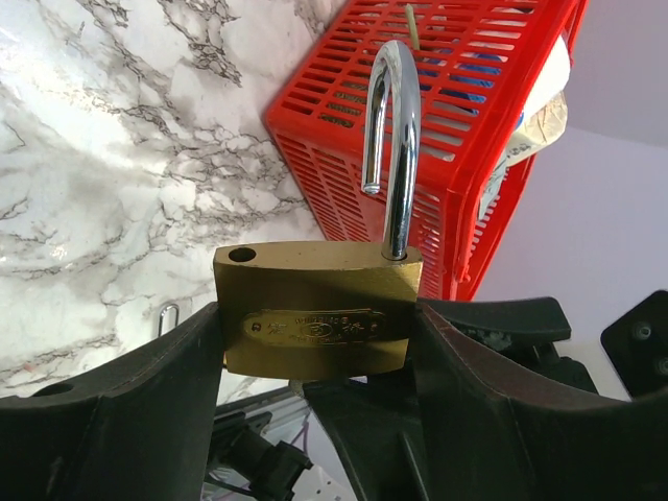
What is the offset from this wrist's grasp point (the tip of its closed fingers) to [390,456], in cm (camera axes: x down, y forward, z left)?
(5.7, 0.5, -2.7)

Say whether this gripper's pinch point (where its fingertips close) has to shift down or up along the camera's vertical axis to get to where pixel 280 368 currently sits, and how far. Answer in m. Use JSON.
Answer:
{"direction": "down", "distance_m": 0.020}

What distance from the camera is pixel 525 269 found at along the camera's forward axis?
2.679 feet

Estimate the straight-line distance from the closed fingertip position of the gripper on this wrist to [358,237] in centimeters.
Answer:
40.9

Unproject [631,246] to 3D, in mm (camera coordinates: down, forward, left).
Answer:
(-16, 758, -553)

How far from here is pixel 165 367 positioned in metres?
0.09

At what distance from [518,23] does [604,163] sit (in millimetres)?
566

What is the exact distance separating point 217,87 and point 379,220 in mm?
211

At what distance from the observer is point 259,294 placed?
0.13m

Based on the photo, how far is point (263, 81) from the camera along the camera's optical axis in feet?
1.34

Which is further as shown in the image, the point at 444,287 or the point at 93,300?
the point at 444,287

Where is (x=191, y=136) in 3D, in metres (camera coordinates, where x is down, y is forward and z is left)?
(-0.105, 0.357, 0.128)

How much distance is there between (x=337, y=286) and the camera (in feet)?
0.42

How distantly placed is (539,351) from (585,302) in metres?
0.69

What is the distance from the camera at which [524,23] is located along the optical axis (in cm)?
35.9

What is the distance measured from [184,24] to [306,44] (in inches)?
6.48

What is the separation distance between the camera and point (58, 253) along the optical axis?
295 mm

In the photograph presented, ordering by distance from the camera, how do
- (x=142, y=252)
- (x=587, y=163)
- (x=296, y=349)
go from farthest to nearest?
1. (x=587, y=163)
2. (x=142, y=252)
3. (x=296, y=349)

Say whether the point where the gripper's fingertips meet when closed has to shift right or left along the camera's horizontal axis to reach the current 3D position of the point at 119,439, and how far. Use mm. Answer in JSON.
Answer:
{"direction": "left", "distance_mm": 31}

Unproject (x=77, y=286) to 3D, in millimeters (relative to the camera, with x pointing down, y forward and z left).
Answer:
(24, 318, 204)

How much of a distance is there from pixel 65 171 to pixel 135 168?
5.3cm

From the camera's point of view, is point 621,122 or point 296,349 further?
point 621,122

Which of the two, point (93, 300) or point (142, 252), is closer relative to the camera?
point (93, 300)

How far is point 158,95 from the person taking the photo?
31.4cm

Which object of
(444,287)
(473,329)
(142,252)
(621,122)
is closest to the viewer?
(473,329)

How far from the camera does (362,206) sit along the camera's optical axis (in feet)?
1.47

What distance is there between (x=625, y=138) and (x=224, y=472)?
940 millimetres
